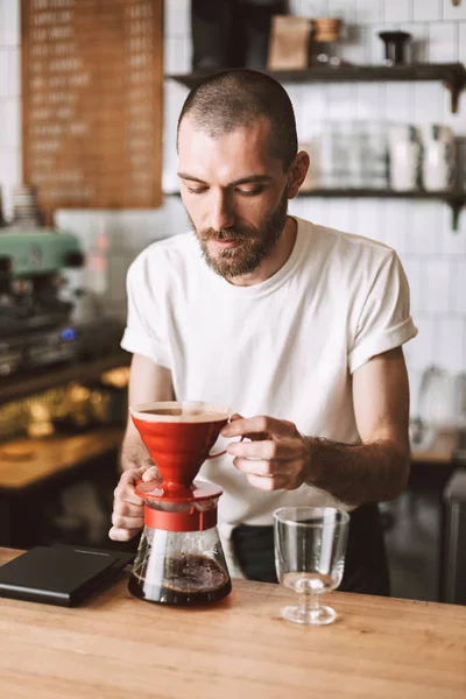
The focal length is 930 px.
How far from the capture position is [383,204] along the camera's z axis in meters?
4.03

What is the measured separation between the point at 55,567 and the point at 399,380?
761 mm

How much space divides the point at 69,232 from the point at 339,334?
9.44ft

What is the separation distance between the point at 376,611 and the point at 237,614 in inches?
8.4

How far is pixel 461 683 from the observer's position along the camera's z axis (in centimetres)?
119

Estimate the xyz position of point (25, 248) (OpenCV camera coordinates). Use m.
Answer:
(-0.83, -0.40, 3.75)

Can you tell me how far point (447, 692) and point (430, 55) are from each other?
10.6 ft

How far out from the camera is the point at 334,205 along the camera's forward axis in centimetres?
410

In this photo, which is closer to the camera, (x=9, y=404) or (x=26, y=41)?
(x=9, y=404)

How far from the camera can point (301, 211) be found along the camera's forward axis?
4145 mm

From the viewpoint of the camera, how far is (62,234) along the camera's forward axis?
4094 millimetres

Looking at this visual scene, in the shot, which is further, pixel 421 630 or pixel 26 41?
pixel 26 41

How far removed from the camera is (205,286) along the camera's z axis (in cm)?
195

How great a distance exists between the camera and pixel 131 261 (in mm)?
4465

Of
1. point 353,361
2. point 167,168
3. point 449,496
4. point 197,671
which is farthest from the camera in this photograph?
point 167,168

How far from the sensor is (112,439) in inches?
157

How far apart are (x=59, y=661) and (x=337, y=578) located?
407 mm

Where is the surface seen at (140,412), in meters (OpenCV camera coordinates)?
(-0.14, 0.10, 1.40)

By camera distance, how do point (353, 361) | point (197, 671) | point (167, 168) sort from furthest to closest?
point (167, 168) > point (353, 361) > point (197, 671)

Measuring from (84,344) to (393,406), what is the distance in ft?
7.83

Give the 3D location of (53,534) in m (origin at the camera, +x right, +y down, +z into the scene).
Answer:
(-0.71, 0.72, 3.67)

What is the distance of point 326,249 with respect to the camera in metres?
1.95

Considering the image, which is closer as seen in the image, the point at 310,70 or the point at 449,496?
the point at 449,496
